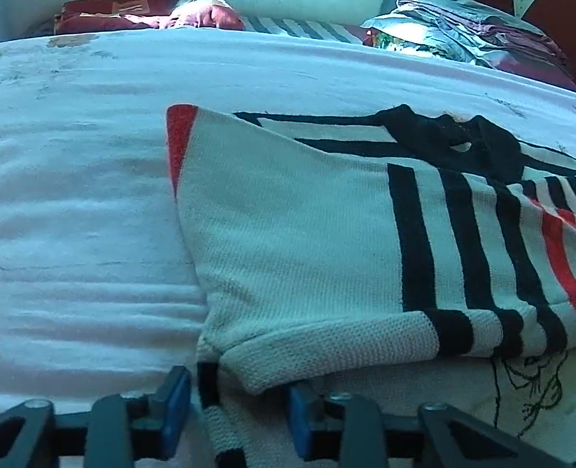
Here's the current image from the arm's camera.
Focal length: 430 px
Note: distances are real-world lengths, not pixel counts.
distance between the spot at pixel (12, 168) and the spot at pixel (92, 301) - 12.8 cm.
far object the spot at pixel (366, 233) vs the spot at pixel (92, 301) - The spot at pixel (366, 233).
range the spot at pixel (324, 354) to the spot at pixel (366, 233) - 9.2 cm.
sensor-to-spot at pixel (324, 354) distance - 14.6 cm.
